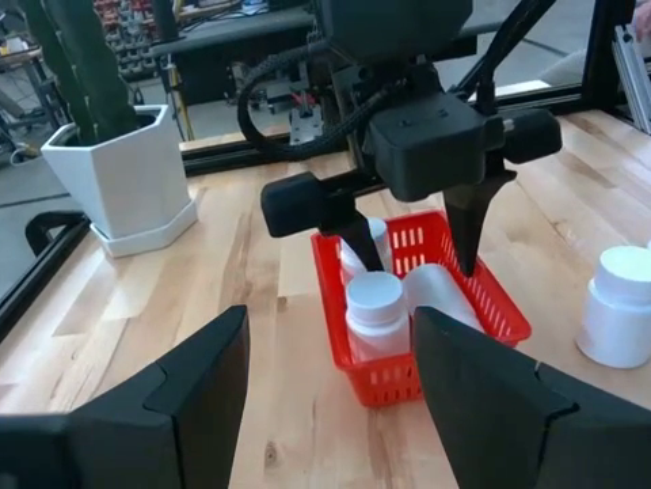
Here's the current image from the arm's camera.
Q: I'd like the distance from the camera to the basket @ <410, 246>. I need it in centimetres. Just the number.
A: 39.5
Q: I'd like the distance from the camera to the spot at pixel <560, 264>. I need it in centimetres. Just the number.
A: 38.5
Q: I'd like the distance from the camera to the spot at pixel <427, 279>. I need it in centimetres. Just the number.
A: 33.9
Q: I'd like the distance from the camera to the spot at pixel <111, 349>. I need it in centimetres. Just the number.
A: 37.2
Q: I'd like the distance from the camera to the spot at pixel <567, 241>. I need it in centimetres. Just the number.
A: 41.0
